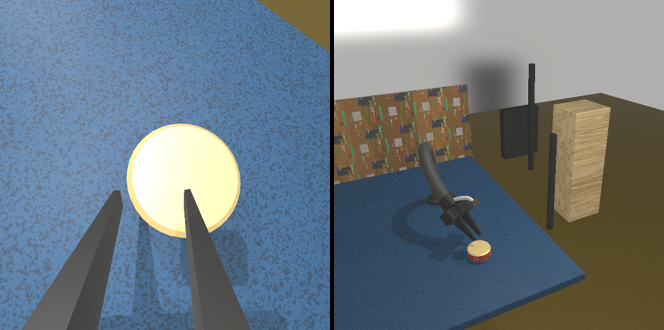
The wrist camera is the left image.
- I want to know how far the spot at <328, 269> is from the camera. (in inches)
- Roughly 7.0 in from the viewpoint.
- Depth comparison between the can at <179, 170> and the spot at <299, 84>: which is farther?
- The spot at <299, 84>, it's more distant.
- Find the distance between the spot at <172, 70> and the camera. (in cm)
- It's 20.9 cm away.
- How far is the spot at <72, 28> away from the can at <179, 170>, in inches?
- roughly 7.3 in
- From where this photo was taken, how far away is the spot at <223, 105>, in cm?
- Depth: 20.5 cm.
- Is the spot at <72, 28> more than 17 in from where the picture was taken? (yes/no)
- No
